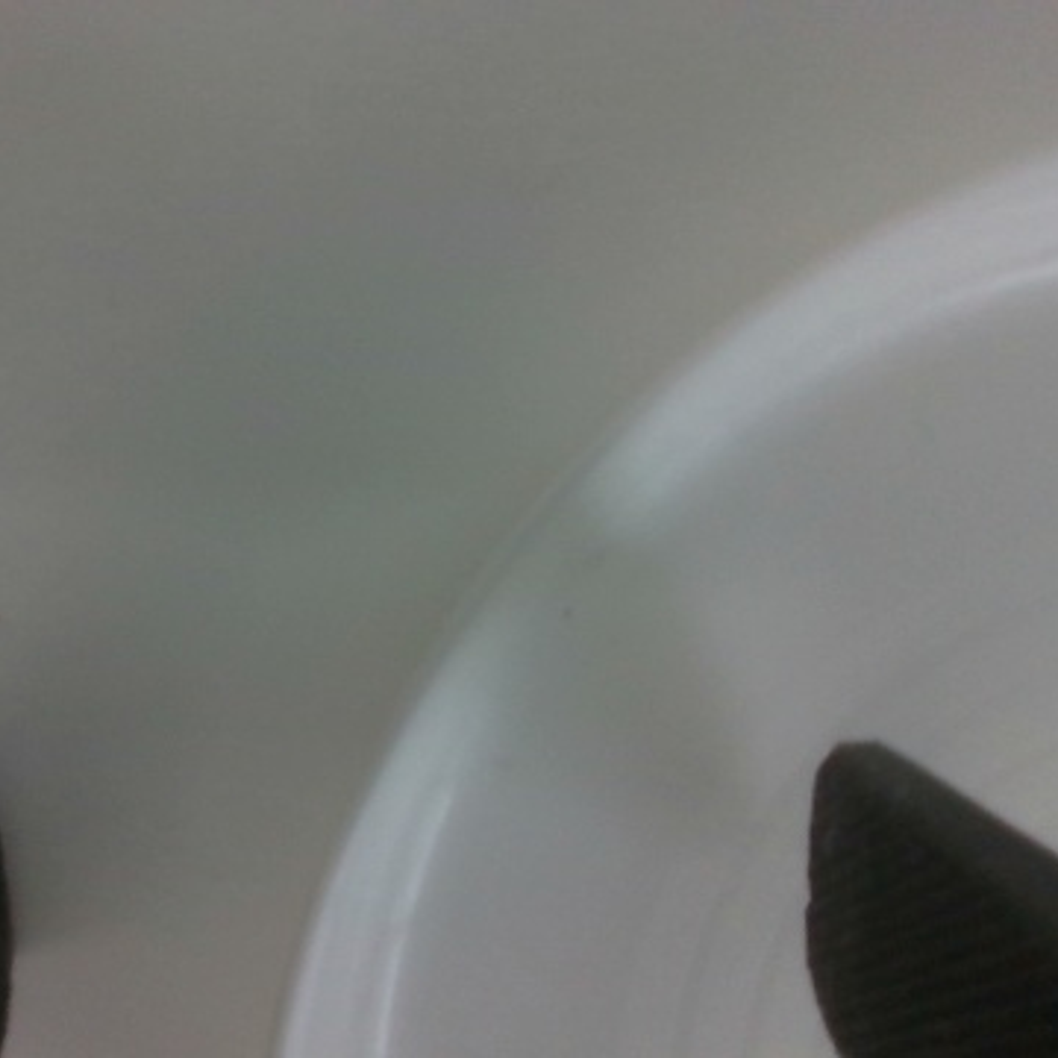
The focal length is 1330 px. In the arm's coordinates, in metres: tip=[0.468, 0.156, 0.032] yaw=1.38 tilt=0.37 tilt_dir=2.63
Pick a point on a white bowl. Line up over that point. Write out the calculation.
White bowl: at (900, 530)
Where the gripper would land: (408, 825)
Gap right in the image: about 0.052 m
Gap up in the image: about 0.026 m
Image right, in the arm's axes = (cos(yaw), sin(yaw)) = (cos(1.38), sin(1.38)) = (0.190, 0.982)
Image up, in the arm's axes = (-sin(yaw), cos(yaw)) = (-0.982, 0.190)
Move = gap right * image right + gap up * image up = 0.052 * (0.190, 0.982) + 0.026 * (-0.982, 0.190) = (-0.016, 0.056) m
Target = tip + move = (0.468, 0.156) + (-0.016, 0.056) = (0.452, 0.212) m
Length of the move = sqrt((-0.016)^2 + 0.056^2) = 0.058 m
Lined up before moving (within 0.02 m)? 0.058 >= 0.02, so no
